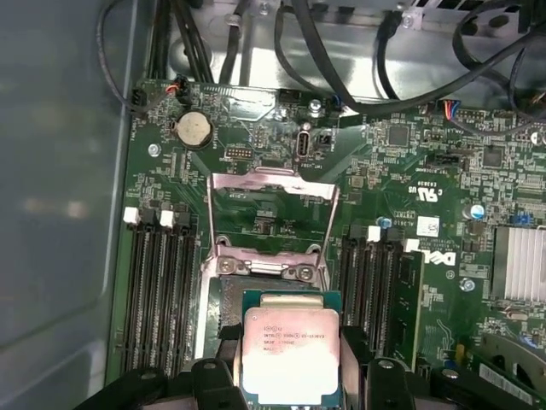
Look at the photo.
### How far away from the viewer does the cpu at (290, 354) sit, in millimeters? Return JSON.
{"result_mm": 145}

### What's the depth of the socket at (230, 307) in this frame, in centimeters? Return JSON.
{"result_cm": 20.0}

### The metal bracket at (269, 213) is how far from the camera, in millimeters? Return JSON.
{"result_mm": 204}

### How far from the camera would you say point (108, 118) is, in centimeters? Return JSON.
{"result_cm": 18.5}

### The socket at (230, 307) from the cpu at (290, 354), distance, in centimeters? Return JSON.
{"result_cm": 6.4}

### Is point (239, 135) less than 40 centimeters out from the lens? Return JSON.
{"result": true}

